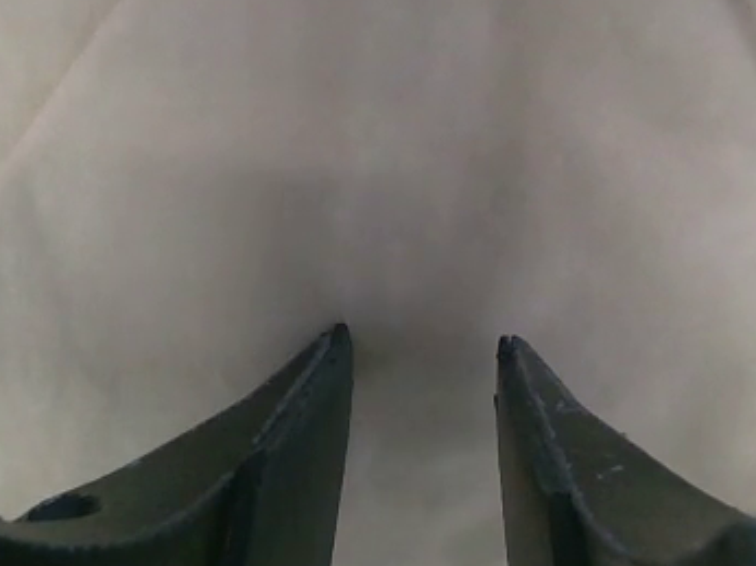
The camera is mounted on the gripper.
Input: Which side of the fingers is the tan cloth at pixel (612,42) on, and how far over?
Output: Right 3.3 cm
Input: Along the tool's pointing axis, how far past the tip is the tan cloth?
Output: ~4.5 cm
